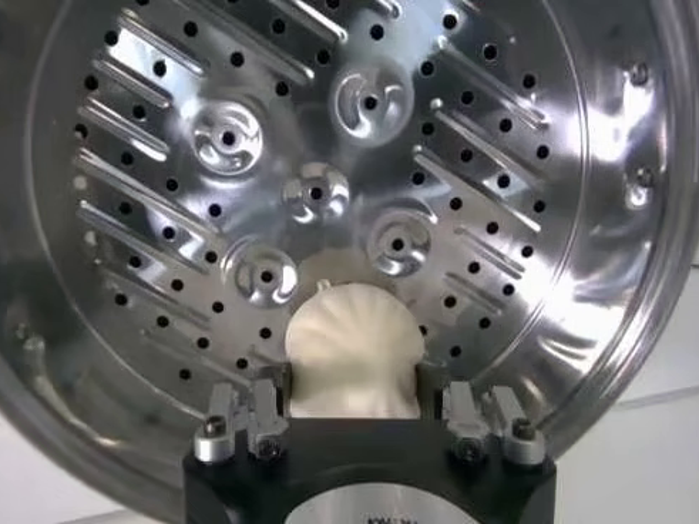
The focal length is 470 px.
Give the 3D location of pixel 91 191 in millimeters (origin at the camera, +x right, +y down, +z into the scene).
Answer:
(-130, -35, 228)

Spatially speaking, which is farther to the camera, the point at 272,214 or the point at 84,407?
the point at 272,214

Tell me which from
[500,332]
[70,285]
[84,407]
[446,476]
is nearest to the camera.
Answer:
[446,476]

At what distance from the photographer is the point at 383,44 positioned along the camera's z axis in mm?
221

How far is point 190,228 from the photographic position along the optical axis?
0.781 ft

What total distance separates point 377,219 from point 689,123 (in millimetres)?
134

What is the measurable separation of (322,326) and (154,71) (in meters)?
0.15

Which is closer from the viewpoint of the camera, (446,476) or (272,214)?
(446,476)

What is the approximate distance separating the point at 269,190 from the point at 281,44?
0.224 ft

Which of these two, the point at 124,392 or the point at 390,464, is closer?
the point at 390,464

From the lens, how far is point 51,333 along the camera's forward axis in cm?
21.2

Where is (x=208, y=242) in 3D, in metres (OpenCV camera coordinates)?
(-0.074, -0.010, 0.241)

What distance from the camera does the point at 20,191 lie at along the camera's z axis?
8.40 inches

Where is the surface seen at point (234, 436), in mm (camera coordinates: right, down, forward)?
(-36, 54, 142)

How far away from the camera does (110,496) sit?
7.39 inches

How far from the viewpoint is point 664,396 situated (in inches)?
17.88

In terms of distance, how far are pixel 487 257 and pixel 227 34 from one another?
0.561ft

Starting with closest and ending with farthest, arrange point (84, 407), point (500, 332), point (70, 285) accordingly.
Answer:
point (84, 407) → point (70, 285) → point (500, 332)

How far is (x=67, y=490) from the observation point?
42.9 centimetres

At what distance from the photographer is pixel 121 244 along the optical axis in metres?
0.24

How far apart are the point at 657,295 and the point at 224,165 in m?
0.20

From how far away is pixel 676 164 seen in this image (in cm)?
18.7

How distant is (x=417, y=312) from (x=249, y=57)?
156mm
